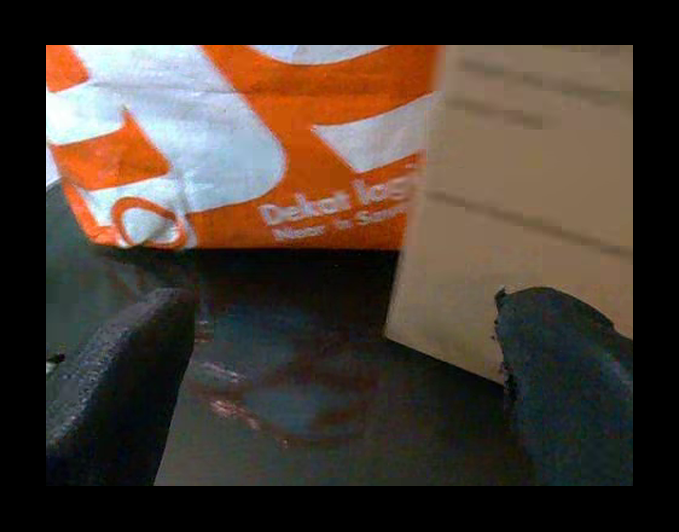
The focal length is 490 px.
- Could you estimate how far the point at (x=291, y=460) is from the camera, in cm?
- Approximately 26.0cm.
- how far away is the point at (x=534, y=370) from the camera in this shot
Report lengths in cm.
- Approximately 9.0cm.
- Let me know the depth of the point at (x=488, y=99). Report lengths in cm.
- Approximately 18.7cm.
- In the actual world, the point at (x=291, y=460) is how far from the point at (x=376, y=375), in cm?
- Approximately 6.9cm.
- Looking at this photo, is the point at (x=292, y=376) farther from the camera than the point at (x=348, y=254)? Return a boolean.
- False
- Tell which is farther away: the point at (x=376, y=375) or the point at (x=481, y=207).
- The point at (x=376, y=375).
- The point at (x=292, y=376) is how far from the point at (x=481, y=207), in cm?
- Approximately 15.0cm.
